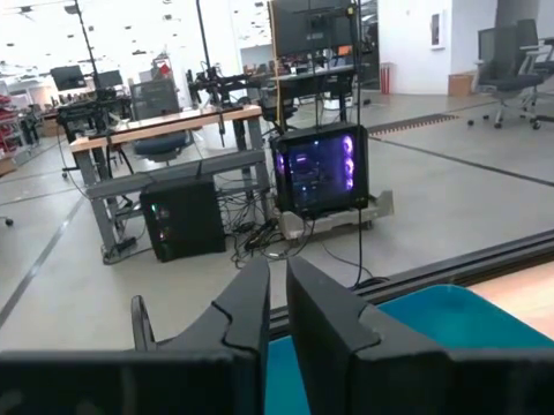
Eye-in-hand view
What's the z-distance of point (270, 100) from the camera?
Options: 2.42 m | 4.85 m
2.42 m
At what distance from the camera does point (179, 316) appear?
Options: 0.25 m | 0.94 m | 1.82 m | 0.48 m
1.82 m
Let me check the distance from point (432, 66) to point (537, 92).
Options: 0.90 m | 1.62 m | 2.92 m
1.62 m
